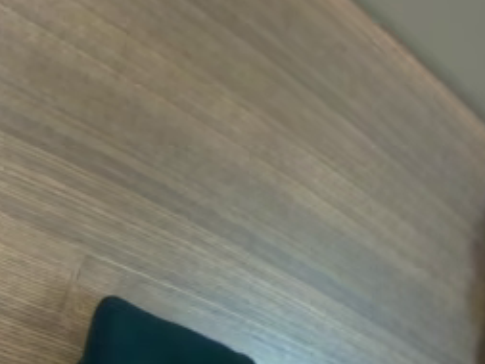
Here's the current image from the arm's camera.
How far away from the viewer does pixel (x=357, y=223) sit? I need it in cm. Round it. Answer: Its depth is about 50 centimetres.
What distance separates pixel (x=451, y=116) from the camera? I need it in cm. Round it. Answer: That's 60 centimetres.
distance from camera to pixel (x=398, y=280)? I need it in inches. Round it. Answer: Estimated at 21 inches.
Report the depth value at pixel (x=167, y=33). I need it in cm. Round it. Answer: Looks like 41 centimetres.
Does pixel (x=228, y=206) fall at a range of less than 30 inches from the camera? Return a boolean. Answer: true
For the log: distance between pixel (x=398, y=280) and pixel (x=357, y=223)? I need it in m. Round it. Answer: Best guess: 0.06 metres.
